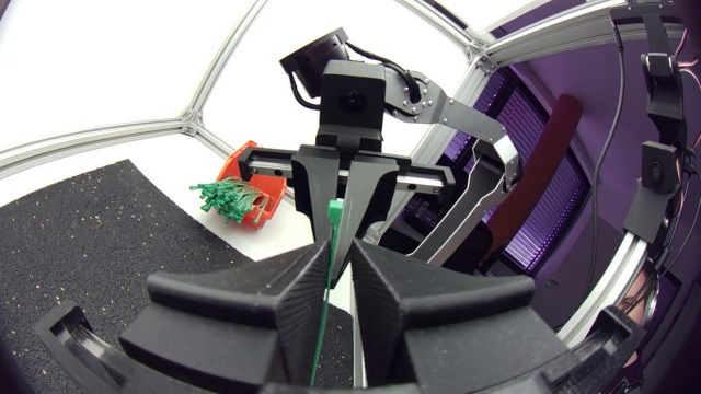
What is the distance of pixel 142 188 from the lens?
0.374 meters

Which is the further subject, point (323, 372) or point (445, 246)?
point (445, 246)

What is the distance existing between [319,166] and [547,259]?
3.927 m

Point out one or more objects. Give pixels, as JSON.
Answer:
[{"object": "red box", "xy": [274, 193]}, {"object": "strap", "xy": [324, 296]}]

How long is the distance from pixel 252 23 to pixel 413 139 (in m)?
0.663

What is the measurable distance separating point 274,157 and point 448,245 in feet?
1.132

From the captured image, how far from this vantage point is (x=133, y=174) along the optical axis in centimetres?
37.9

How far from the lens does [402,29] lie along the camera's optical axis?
668 mm

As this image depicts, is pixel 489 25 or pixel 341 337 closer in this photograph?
pixel 341 337

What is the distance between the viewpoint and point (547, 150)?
180.2 cm

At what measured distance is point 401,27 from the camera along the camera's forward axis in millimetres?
667

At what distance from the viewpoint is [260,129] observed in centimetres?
77.0

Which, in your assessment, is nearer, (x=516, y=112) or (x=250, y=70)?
(x=250, y=70)

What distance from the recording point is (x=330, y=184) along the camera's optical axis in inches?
5.76

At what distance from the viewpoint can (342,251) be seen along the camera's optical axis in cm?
12.0

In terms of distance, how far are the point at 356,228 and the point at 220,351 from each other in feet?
0.343

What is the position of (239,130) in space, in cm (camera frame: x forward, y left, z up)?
(77.3, 33.7, 16.0)

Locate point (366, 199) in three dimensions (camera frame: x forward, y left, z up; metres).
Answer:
(0.139, -0.015, -0.012)
